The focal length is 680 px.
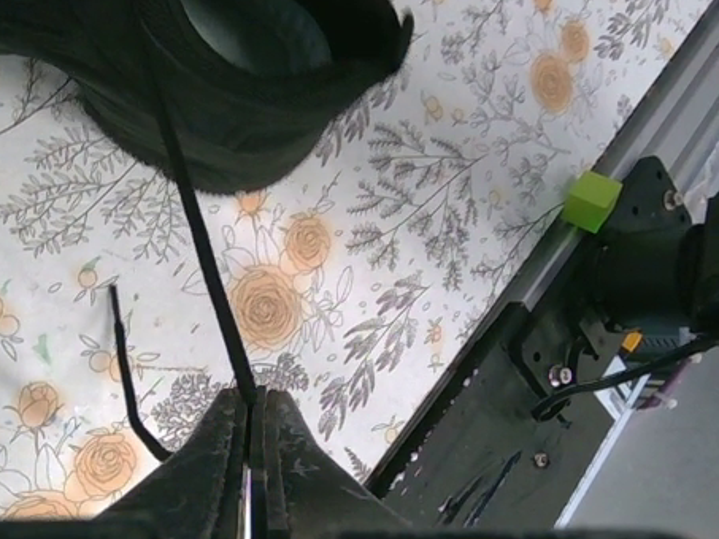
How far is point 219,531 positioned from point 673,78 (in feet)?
1.89

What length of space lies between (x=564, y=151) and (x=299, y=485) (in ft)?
1.41

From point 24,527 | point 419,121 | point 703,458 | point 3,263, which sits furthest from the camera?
point 703,458

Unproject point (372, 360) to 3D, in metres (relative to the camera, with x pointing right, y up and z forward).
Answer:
(0.006, -0.050, 0.372)

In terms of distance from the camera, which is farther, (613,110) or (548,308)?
(613,110)

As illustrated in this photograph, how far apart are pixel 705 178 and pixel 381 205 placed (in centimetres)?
31.7

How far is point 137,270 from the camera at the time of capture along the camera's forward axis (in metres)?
0.30

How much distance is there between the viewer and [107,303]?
288 millimetres

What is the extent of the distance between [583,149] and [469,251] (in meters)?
0.13

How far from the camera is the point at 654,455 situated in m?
0.51

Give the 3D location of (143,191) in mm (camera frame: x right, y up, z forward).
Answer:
(-99, 36, 303)

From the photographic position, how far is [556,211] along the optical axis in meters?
0.47

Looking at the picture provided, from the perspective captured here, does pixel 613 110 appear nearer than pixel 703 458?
Yes

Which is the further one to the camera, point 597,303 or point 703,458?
point 703,458

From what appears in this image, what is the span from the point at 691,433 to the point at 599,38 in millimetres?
297

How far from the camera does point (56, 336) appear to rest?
0.27 meters

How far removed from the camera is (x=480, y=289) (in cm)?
42.3

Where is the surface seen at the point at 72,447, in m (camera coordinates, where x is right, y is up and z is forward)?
(-0.123, -0.076, 0.274)

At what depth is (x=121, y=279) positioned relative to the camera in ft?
0.96

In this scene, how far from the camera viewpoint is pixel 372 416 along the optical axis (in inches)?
14.54

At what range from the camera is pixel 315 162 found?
36.0 centimetres

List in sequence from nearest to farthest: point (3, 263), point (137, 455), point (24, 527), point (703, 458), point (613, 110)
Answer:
point (24, 527), point (3, 263), point (137, 455), point (613, 110), point (703, 458)

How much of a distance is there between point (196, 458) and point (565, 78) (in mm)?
449
